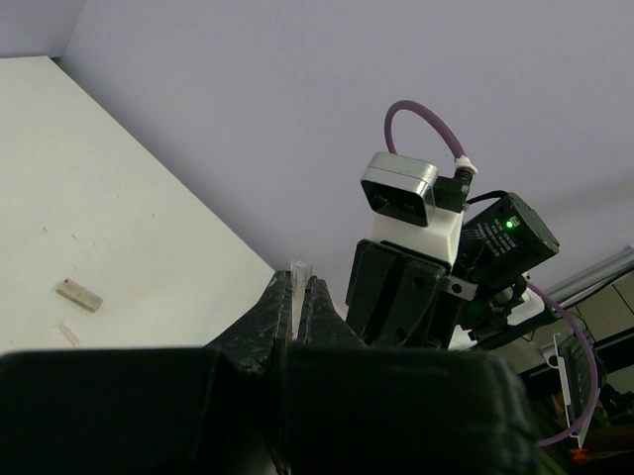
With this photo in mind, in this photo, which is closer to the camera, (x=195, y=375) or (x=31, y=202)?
(x=195, y=375)

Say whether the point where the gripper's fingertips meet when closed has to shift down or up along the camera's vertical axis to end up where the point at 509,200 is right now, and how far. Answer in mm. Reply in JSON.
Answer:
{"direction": "up", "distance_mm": 47}

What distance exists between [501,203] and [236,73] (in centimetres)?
58.1

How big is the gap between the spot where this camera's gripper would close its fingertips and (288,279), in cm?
1.3

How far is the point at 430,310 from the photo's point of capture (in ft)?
0.77

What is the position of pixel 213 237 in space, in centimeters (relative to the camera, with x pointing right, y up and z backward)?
(-20.4, 0.6, -76.6)

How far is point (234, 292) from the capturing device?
721mm

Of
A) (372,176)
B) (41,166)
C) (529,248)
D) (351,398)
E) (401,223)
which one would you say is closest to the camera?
(351,398)

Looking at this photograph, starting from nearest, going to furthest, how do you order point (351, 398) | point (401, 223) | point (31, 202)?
1. point (351, 398)
2. point (401, 223)
3. point (31, 202)

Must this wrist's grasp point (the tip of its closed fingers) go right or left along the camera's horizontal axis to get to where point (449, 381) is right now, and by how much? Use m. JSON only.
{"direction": "right", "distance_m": 0.017}

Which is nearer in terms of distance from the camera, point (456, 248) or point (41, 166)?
point (456, 248)

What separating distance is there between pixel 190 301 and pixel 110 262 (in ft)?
0.45

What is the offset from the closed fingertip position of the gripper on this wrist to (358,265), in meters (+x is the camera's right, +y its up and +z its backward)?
(0.033, 0.001, -0.105)

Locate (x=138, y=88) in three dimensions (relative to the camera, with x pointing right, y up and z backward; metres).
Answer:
(-0.356, 0.304, -0.767)

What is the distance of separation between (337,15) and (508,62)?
0.28 metres

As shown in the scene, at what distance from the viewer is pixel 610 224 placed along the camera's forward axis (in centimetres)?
67.7

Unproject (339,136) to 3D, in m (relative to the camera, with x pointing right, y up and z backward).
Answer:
(0.041, 0.194, -0.720)

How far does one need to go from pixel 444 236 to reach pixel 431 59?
49.6 cm

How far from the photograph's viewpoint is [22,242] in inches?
19.93

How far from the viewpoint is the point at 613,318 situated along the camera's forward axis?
3015 mm

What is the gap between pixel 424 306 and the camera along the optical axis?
0.748 ft

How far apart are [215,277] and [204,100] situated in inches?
13.45

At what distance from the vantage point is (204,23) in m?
0.68

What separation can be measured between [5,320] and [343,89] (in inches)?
23.23

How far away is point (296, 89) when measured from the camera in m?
0.70

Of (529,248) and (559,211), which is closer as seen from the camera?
(529,248)

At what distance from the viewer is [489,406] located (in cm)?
3.1
